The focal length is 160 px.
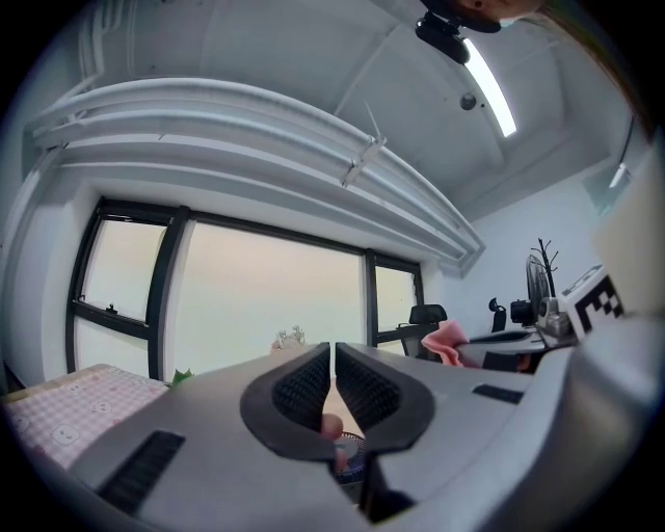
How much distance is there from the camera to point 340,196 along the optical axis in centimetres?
120.5

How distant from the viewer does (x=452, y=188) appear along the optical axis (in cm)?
236.9

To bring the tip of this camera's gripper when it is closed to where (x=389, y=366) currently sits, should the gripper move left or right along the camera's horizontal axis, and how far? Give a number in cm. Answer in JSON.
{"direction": "right", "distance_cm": 2.0}

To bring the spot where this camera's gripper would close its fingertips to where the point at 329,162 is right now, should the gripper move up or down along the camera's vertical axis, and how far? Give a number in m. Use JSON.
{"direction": "up", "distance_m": 0.696}

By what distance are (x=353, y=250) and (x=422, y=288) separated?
1132 millimetres

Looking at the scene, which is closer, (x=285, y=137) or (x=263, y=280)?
(x=285, y=137)

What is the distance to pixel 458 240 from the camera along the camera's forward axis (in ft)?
5.690

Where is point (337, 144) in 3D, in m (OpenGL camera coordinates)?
(0.043, 0.743, -0.821)

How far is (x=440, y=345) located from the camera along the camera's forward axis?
15.3 cm

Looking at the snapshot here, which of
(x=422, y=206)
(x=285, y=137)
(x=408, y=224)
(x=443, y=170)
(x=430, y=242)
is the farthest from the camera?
(x=443, y=170)

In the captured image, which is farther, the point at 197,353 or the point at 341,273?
the point at 341,273

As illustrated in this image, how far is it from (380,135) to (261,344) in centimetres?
152.7

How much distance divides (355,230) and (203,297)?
1.261 metres

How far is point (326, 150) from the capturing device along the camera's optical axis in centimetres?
82.1

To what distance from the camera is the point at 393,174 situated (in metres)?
0.926

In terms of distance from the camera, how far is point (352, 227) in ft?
4.024

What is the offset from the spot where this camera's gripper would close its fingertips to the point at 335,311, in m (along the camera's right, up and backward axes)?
(0.036, -0.342, -1.229)

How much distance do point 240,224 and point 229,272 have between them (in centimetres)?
38.0

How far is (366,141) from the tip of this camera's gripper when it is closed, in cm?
99.5

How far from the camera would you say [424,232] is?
1.616 metres

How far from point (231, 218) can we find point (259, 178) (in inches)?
15.57

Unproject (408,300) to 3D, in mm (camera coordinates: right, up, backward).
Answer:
(958, -423, -1769)

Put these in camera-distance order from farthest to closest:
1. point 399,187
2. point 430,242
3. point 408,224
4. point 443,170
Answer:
point 443,170 > point 430,242 > point 408,224 > point 399,187

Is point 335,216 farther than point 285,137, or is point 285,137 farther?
point 335,216

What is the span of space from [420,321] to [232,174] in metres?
1.868

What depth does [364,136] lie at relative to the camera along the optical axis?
2.353 feet

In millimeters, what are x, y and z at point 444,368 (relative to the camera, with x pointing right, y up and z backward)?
(51, -46, -53)
